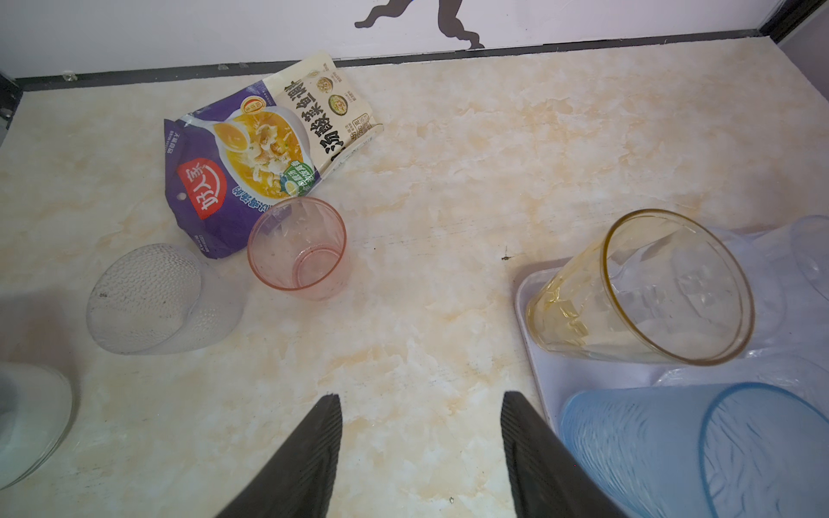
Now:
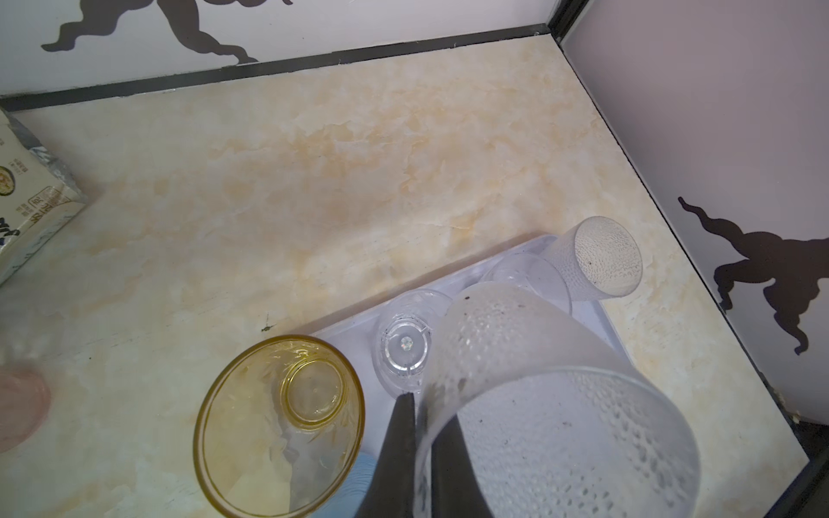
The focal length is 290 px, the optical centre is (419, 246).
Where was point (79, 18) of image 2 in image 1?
[386, 3]
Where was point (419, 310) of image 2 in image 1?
hidden
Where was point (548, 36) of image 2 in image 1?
[766, 39]
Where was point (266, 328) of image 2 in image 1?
[505, 257]
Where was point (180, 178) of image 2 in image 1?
[435, 126]
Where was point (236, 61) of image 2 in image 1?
[468, 46]
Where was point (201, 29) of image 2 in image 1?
[457, 16]
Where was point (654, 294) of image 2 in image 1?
out of view
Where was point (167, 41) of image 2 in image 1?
[428, 25]
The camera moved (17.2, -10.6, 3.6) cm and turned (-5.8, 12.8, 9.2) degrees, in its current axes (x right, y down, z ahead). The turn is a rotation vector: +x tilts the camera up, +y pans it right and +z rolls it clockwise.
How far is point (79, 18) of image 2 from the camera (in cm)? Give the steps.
In image 1: (386, 3)
Lens distortion: small, but non-square pixels can throw off triangulation
Depth ≈ 29.7 cm
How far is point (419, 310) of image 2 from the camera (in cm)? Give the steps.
In image 1: hidden, so can't triangulate
Depth ≈ 32.3 cm
